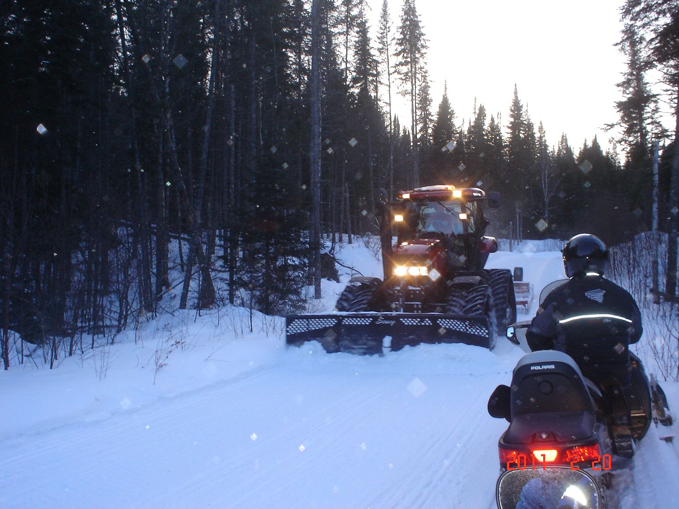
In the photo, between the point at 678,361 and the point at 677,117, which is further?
the point at 677,117

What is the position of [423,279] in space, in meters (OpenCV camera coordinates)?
(1.47, 0.43, 9.23)

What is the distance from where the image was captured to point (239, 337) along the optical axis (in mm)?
9555

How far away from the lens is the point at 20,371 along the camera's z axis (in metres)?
7.34

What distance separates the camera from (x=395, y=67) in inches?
1384

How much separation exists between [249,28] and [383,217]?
16215mm

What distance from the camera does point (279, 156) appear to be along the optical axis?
44.9 ft

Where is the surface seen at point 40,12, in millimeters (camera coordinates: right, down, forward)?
(-6761, -5482, 11945)

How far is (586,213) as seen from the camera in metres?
34.0

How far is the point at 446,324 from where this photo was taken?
25.9 feet

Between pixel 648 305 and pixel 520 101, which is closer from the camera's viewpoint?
pixel 648 305

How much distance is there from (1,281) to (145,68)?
9.30 meters

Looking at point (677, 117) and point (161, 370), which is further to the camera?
point (677, 117)

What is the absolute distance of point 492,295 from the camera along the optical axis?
9945mm

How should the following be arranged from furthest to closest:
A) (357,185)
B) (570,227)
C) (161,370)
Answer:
(570,227)
(357,185)
(161,370)

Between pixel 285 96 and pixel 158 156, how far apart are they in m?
11.9

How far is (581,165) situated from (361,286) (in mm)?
61412

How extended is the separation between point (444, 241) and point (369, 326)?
2756 mm

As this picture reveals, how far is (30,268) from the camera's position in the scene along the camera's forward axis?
9.53 metres

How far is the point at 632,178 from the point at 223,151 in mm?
29362

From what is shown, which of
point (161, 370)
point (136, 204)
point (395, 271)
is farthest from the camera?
point (136, 204)

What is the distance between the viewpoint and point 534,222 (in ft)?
207

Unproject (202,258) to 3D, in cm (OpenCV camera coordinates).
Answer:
(-389, 13, 1496)
